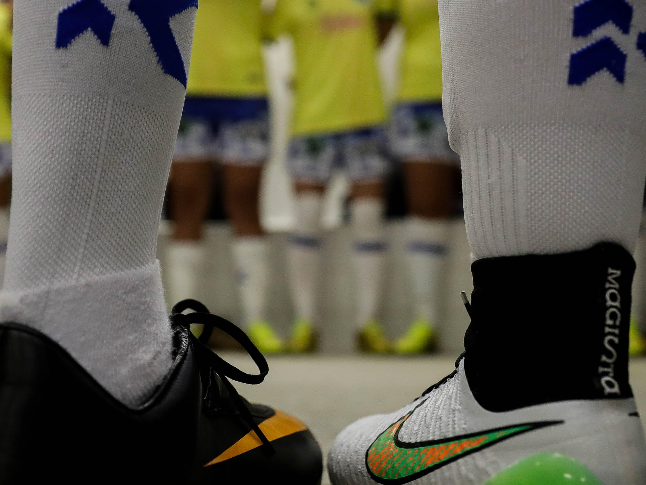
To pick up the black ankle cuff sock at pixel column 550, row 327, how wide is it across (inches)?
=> 3.5 in.
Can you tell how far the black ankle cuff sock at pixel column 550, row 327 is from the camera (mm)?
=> 514 mm.
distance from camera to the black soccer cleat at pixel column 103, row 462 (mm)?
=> 493 mm.
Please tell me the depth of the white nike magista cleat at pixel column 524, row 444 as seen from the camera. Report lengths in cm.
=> 51.3 cm.
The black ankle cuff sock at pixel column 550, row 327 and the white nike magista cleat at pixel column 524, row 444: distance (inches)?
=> 2.5 in.
